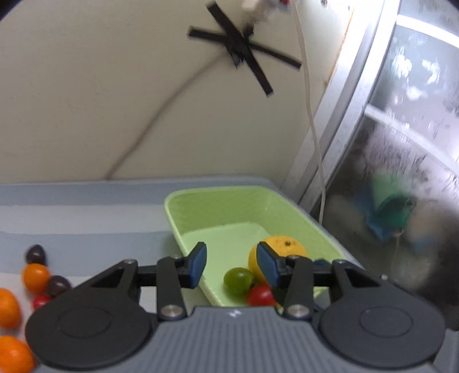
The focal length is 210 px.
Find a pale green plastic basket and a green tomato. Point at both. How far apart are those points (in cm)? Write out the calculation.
Pale green plastic basket: at (231, 219), depth ≈ 29.9 cm
Green tomato: at (238, 280), depth ≈ 19.0 cm
Gap across the image ≈ 4.7 cm
Depth gap = 29.9 - 19.0 = 10.9 cm
Distance = √(gap across the image² + depth gap²) = √(4.7² + 10.9²) = 11.9 cm
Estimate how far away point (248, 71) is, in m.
0.321
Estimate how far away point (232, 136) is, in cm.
39.3
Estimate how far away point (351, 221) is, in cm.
46.0
